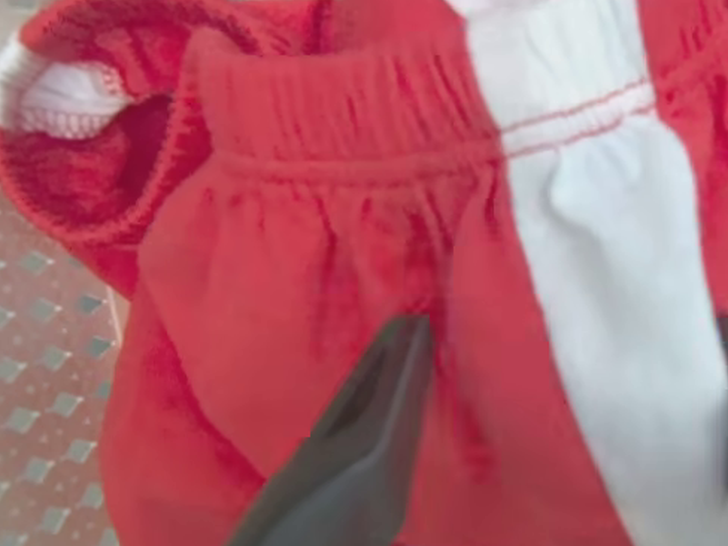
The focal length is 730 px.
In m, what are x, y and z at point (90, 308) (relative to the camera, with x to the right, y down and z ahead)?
(-0.066, 0.009, 0.213)

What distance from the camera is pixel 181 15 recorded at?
17.3cm

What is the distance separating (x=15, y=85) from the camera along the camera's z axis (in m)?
0.180

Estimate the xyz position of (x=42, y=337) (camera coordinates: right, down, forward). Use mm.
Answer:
(-72, 15, 199)

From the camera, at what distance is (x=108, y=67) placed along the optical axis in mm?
186

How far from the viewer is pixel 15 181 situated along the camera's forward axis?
0.592ft

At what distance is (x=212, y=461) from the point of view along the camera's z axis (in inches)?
5.74

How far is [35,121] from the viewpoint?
0.186m

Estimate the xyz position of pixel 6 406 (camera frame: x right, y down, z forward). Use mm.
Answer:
(-74, 29, 184)

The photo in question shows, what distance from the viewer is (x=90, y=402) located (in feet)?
0.669

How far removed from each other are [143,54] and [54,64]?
18 millimetres

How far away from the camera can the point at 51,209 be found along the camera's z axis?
7.19 inches

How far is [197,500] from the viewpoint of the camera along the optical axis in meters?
0.145
